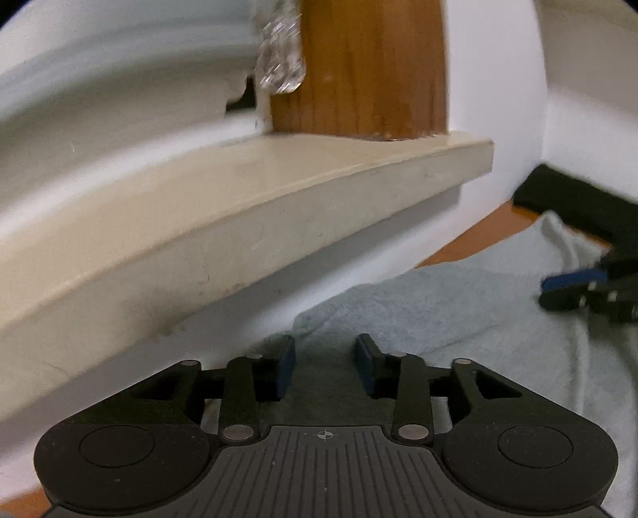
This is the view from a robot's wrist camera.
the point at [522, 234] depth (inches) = 10.5
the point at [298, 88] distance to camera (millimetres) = 164
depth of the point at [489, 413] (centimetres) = 6.0
